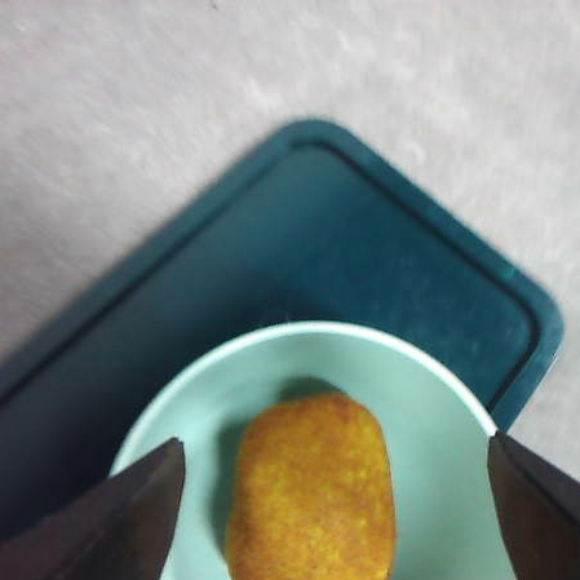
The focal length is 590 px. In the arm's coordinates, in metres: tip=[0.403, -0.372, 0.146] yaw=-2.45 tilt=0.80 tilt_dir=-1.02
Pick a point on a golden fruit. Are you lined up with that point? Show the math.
Golden fruit: at (313, 505)
Where the gripper would land if lowered straight down: (314, 495)
Offset right in the picture ≈ 0.000 m
Offset up in the picture ≈ -0.003 m
Picture right, in the arm's axes = (cos(yaw), sin(yaw)) = (cos(-2.45), sin(-2.45)) = (-0.770, -0.638)
Picture up, in the arm's axes = (-sin(yaw), cos(yaw)) = (0.638, -0.770)
Move = offset right × picture right + offset up × picture up = 0.000 × (-0.770, -0.638) + (-0.003) × (0.638, -0.770) = (-0.002, 0.002) m
Target = tip + move = (0.403, -0.372) + (-0.002, 0.002) = (0.401, -0.370) m
Distance to move = √((-0.002)² + 0.002²) = 0.003 m
Lined up (within 0.02 m)? 0.003 < 0.02, so yes
